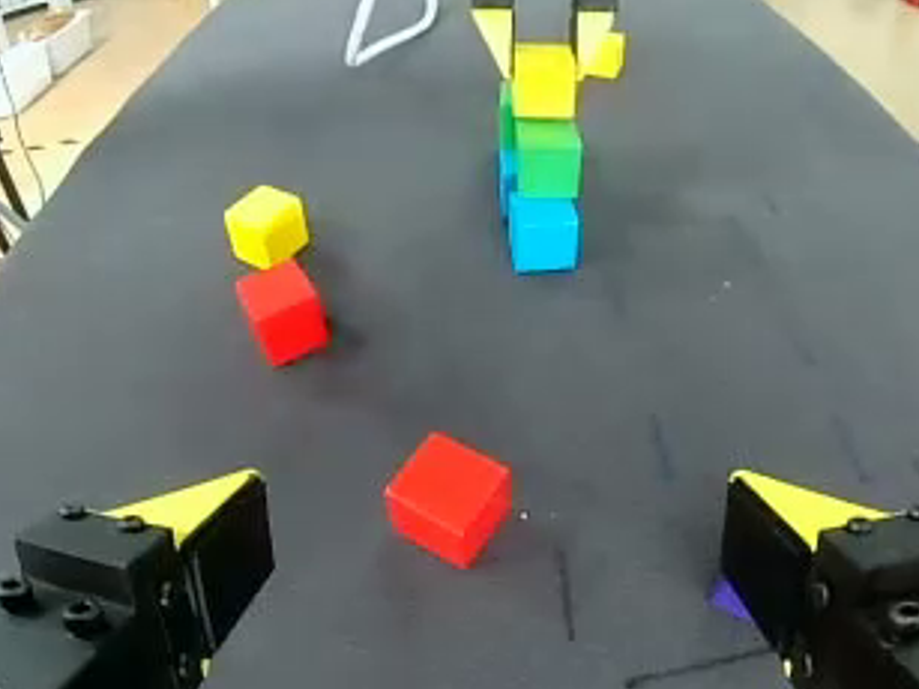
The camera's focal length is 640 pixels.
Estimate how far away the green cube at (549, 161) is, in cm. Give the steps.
True size ≈ 3.7 cm
Edge pixels: (549, 121), (549, 196)
Size in the image = 196 - 121 = 75 px
Depth = focal length · true size / size in the image = 640 · 3.7 / 75 = 31.6 cm
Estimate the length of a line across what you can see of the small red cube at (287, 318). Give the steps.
True size ≈ 4.1 cm
Edge pixels: (266, 269), (304, 354)
Size in the image = √((304 - 266)² + (354 - 269)²) = 93 px
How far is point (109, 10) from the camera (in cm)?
350.6
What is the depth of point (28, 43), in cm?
244.6
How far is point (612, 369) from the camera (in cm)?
26.8
